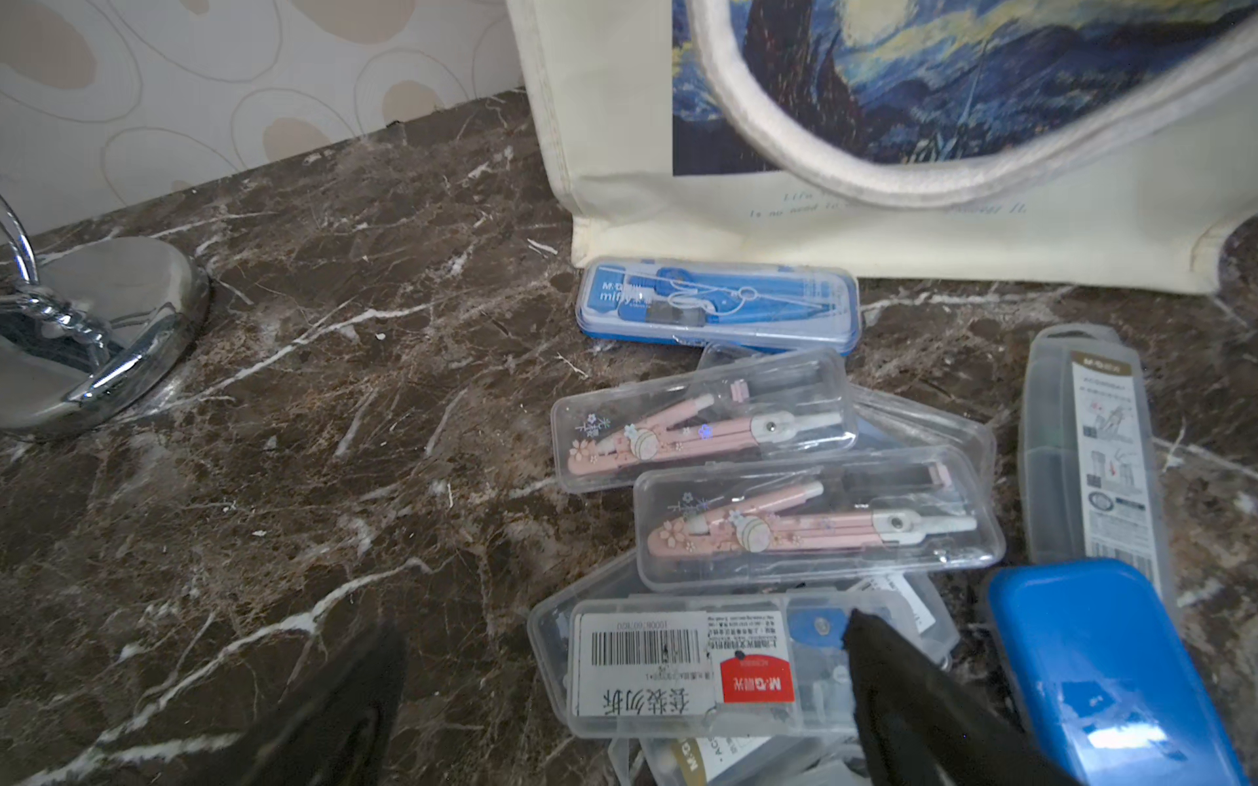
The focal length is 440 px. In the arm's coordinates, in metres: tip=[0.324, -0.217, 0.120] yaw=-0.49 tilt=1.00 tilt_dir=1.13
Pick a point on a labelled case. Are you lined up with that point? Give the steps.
Labelled case: at (647, 667)
Spot straight below the gripper: (640, 651)
Offset right in the image ≈ 0.002 m
Offset up in the image ≈ -0.004 m
Image right, in the arm's axes = (cos(yaw), sin(yaw)) = (cos(-0.49), sin(-0.49)) = (0.882, -0.471)
Image up, in the arm's axes = (-sin(yaw), cos(yaw)) = (0.471, 0.882)
Move = offset right × image right + offset up × image up = 0.002 × (0.882, -0.471) + (-0.004) × (0.471, 0.882) = (0.000, -0.004) m
Goal = tip + move = (0.324, -0.217) + (0.000, -0.004) = (0.324, -0.221) m
Length of the move = √(0.000² + (-0.004)²) = 0.004 m
Lined up (within 0.02 m)? 0.004 < 0.02, so yes
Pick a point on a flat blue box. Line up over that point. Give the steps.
Flat blue box: at (1103, 680)
Spot straight below the gripper: (640, 651)
Offset right in the image ≈ 0.154 m
Offset up in the image ≈ -0.008 m
Image right, in the arm's axes = (cos(yaw), sin(yaw)) = (cos(-0.49), sin(-0.49)) = (0.882, -0.471)
Image up, in the arm's axes = (-sin(yaw), cos(yaw)) = (0.471, 0.882)
Move = offset right × image right + offset up × image up = 0.154 × (0.882, -0.471) + (-0.008) × (0.471, 0.882) = (0.132, -0.080) m
Goal = tip + move = (0.324, -0.217) + (0.132, -0.080) = (0.456, -0.297) m
Length of the move = √(0.132² + (-0.080)²) = 0.154 m
Lined up to begin with (within 0.02 m)? 0.154 ≥ 0.02, so no
